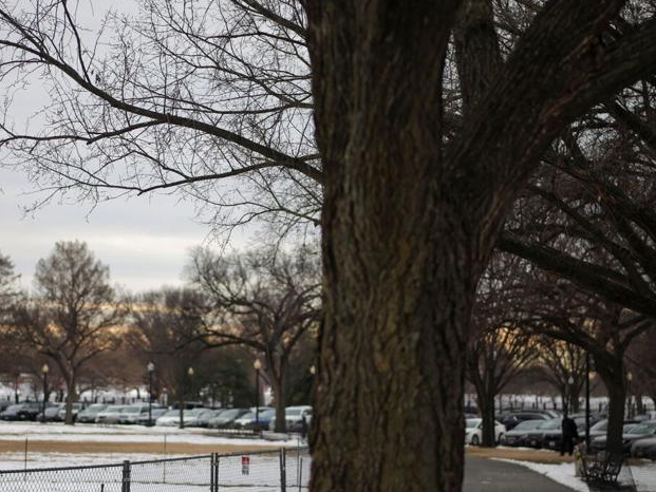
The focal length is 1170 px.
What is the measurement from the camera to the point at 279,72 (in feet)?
44.2

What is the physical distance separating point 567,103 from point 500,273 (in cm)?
1919

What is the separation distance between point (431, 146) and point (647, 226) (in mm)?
7980

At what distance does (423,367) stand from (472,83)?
5.25 m

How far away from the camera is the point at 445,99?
12.5m

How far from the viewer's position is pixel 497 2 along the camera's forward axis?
523 inches

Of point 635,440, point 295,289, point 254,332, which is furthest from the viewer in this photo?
point 254,332

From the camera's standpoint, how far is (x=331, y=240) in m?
5.51

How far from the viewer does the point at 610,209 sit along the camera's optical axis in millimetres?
12960

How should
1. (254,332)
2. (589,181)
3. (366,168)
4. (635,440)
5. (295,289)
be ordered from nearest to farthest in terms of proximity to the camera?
(366,168), (589,181), (635,440), (295,289), (254,332)

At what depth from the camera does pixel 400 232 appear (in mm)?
5369

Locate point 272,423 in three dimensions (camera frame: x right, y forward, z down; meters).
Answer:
(-3.32, 69.13, 10.59)

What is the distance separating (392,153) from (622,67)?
152cm

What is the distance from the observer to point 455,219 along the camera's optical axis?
5631 millimetres

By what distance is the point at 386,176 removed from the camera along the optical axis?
211 inches

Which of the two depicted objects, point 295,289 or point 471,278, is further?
point 295,289

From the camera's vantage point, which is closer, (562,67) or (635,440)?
(562,67)

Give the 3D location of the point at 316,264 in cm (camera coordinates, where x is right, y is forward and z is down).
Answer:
(-59, 5871, 93)

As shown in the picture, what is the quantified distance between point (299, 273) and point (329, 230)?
56.7 m

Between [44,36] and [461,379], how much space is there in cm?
668

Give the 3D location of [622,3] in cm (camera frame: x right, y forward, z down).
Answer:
(153, 633, -127)

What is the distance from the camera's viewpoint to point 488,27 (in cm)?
1027

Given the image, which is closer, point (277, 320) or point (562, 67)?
point (562, 67)
